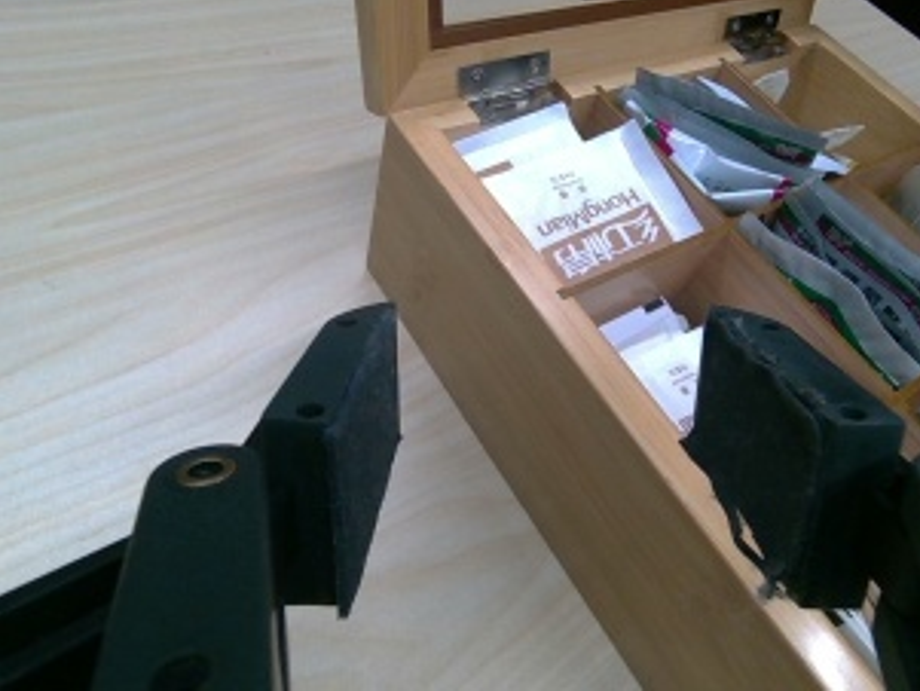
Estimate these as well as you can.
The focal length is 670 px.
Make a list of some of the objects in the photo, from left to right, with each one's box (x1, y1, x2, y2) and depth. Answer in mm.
tea bag packet: [455, 101, 584, 174]; 224 mm
tea bag packet: [483, 122, 700, 281]; 214 mm
tea bag packet: [620, 327, 703, 437]; 201 mm
tea bag packet: [636, 70, 825, 165]; 230 mm
white tea bag: [755, 67, 792, 104]; 290 mm

